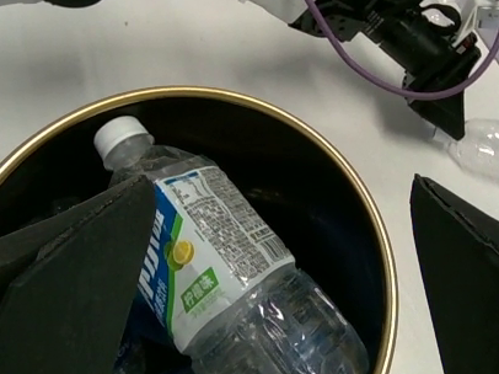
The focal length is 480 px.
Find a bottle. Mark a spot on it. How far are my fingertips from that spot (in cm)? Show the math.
Where the fingertips would meet: at (282, 187), depth ≈ 14.9 cm
Bottle: at (275, 354), depth ≈ 21.8 cm
Ahead = object depth - fingertip depth = 21.8 - 14.9 = 6.9 cm
Right of the fingertips ≈ -0.6 cm
Down from the fingertips ≈ 8.4 cm
Straight-line distance = √(ahead² + right² + down²) = √(6.9² + (-0.6)² + 8.4²) = 10.9 cm
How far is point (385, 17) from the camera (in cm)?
51.1
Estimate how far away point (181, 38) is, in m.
0.63
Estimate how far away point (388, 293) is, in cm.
25.1
